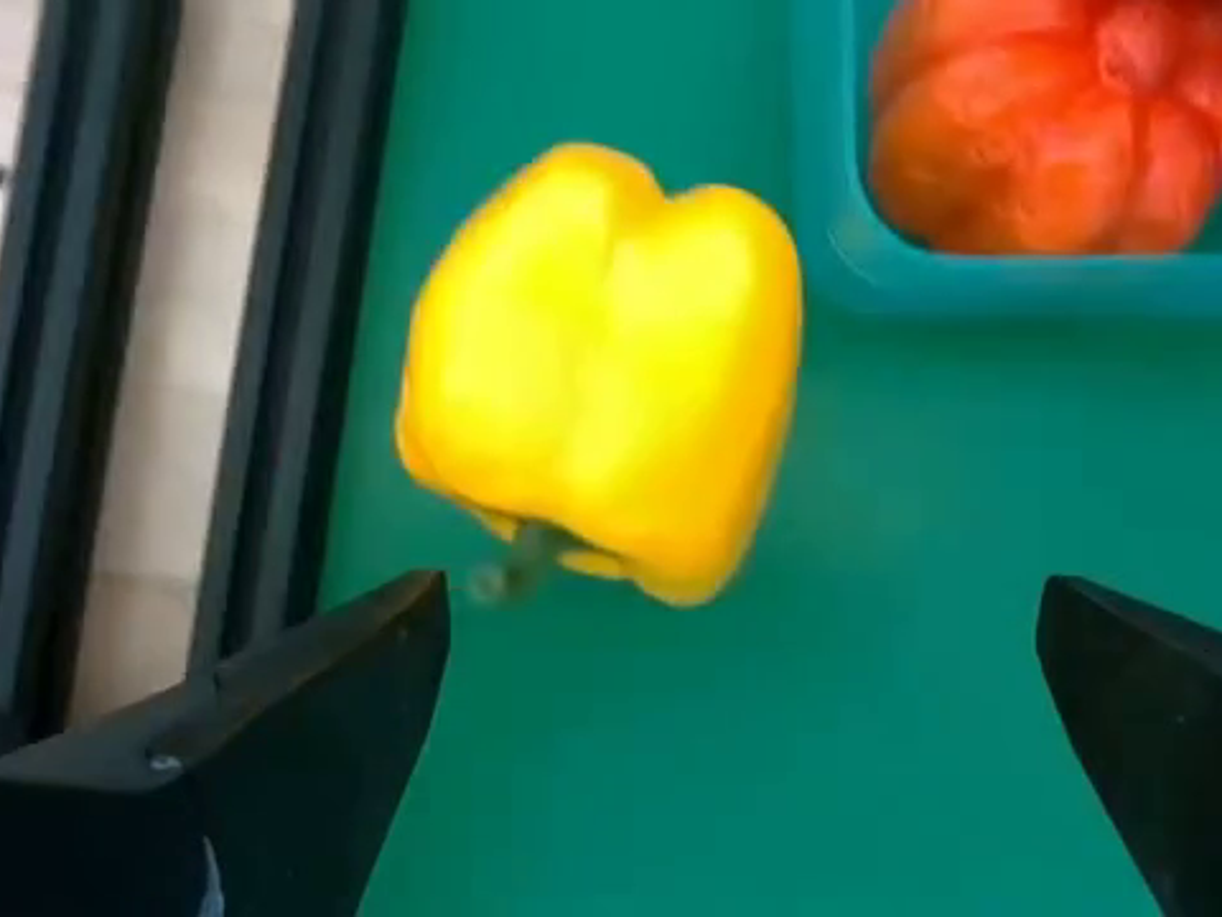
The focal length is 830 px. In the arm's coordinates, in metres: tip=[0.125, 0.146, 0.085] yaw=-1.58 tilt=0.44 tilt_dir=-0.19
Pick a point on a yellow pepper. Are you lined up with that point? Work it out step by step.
Yellow pepper: at (609, 309)
Going straight down, the gripper lands at: (693, 599)
Offset right in the picture ≈ -0.013 m
Offset up in the picture ≈ 0.044 m
Picture right, in the arm's axes = (cos(yaw), sin(yaw)) = (cos(-1.58), sin(-1.58)) = (-0.009, -1.000)
Picture up, in the arm's axes = (-sin(yaw), cos(yaw)) = (1.000, -0.009)
Move = offset right × picture right + offset up × picture up = -0.013 × (-0.009, -1.000) + 0.044 × (1.000, -0.009) = (0.044, 0.013) m
Goal = tip + move = (0.125, 0.146) + (0.044, 0.013) = (0.169, 0.159) m
Distance to move = √(0.044² + 0.013²) = 0.046 m
Lined up (within 0.02 m)? 0.046 ≥ 0.02, so no
